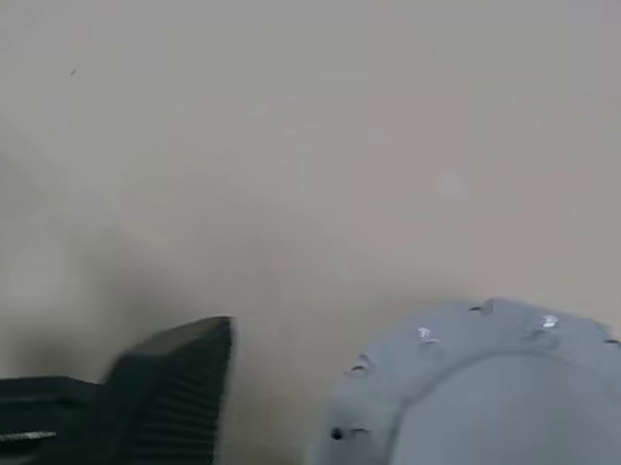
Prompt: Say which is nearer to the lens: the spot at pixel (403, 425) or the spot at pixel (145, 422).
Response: spot at pixel (145, 422)

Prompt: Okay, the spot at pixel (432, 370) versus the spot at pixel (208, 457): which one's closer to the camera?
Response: spot at pixel (208, 457)

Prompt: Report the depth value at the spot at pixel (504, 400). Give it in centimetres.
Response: 12.2

